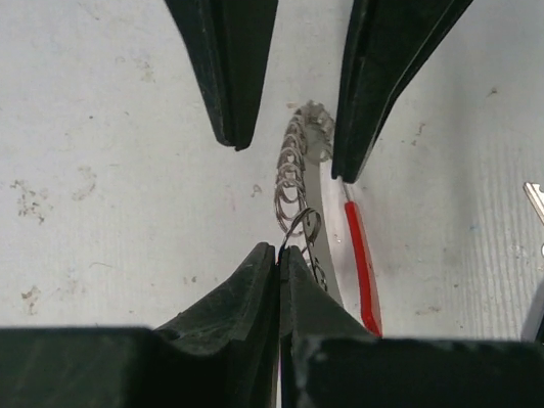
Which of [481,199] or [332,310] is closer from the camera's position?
[332,310]

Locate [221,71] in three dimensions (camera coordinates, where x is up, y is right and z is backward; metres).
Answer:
(0.034, -0.013, -0.115)

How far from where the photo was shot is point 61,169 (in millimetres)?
317

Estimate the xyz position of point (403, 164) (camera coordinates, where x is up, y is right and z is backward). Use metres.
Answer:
(0.023, 0.077, -0.255)

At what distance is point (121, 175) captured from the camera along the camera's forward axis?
305mm

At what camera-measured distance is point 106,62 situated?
30.8cm

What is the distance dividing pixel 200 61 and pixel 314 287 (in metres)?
0.063

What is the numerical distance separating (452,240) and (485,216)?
0.074 feet

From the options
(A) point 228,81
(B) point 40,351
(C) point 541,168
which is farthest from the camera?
(C) point 541,168

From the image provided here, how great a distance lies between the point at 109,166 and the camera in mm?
307

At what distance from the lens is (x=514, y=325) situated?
239 millimetres

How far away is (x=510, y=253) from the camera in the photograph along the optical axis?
0.239 metres

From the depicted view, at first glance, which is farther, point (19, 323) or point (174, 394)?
point (19, 323)

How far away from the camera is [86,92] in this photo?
12.30 inches

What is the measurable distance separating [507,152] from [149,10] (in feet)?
0.800

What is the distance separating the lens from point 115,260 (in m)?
0.305

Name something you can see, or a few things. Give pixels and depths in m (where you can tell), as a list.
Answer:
- thin keyring (292, 155)
- red sleeve (362, 259): 0.252 m

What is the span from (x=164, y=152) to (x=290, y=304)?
0.224 meters
